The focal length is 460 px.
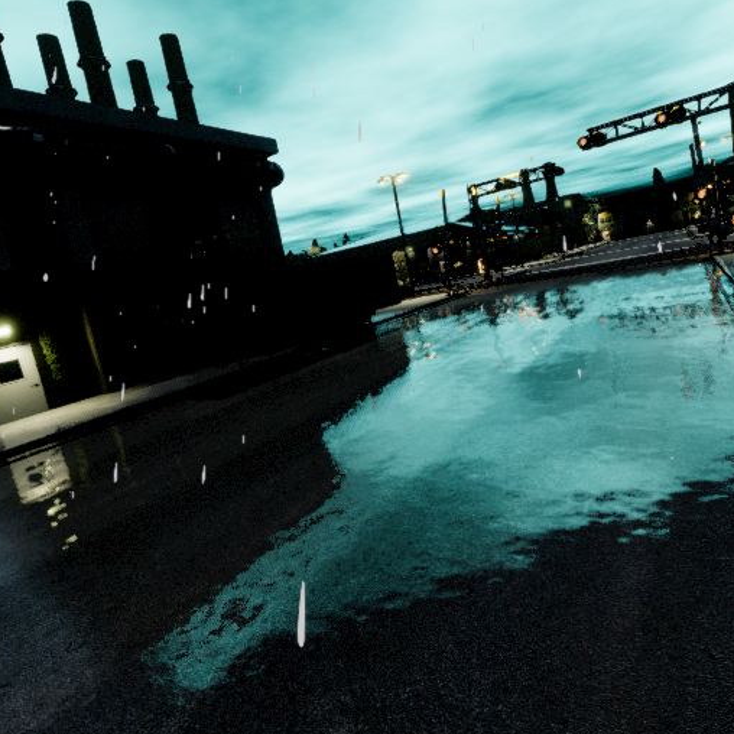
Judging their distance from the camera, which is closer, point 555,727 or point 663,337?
point 555,727

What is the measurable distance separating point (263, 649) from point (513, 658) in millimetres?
1917

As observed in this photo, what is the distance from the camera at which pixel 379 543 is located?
16.1 feet

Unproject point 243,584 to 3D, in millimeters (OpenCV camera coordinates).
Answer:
(-1202, 2121, 4716)

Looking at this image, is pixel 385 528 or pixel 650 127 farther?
pixel 650 127

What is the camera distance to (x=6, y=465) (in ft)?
36.9

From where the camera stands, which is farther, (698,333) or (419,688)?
(698,333)

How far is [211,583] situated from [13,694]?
161 cm

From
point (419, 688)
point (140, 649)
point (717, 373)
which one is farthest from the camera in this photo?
point (717, 373)

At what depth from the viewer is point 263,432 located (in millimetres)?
9674

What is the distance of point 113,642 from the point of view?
4.29m

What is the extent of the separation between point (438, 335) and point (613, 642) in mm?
14874

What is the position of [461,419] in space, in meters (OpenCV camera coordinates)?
(1.65, 0.90, 8.03)

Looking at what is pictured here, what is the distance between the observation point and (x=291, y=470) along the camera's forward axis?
7.36 metres

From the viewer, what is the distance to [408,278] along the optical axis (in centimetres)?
4068

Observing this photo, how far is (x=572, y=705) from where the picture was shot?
9.31ft

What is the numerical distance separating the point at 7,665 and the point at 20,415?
47.6 ft

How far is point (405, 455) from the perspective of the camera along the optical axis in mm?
6997

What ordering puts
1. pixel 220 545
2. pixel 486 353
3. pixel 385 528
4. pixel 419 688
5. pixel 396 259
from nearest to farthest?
pixel 419 688, pixel 385 528, pixel 220 545, pixel 486 353, pixel 396 259

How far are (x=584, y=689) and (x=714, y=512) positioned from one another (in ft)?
7.82

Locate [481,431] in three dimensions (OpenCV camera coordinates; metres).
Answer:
(1.83, 1.00, 7.33)

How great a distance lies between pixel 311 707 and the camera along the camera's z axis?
322cm

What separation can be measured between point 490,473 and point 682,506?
2070mm
